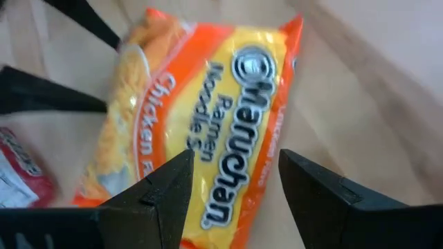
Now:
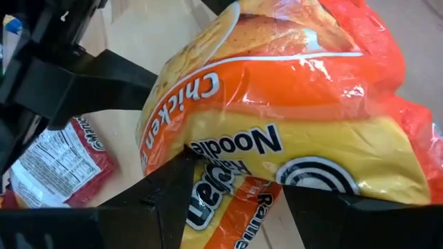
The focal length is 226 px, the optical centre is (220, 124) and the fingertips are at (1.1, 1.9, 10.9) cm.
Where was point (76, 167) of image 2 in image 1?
[7, 196]
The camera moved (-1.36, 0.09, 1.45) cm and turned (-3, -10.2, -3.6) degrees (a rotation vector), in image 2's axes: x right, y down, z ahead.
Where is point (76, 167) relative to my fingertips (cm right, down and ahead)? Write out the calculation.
Same point in image 1: (7, 196)
Lens distortion: small
Without the rotation = (7, 196) rotated by (3, 10.2, 3.6) degrees = (72, 164)
Shift in x = 72 - 76 = -4 px, too small to triangulate
Depth by eye ~ 19.4 cm
Right of the camera = (x - centre x) * depth / focal length = (76 - 220) * 19.4 / 226 = -12.4 cm
Down from the camera = (y - centre y) * depth / focal length = (167 - 124) * 19.4 / 226 = 3.7 cm
From the fingertips = (right, down, depth) - fingertips = (-12.4, 3.7, 19.4) - (1.1, 1.9, 10.9) = (-13.5, 1.8, 8.5) cm
Between the fingers? no
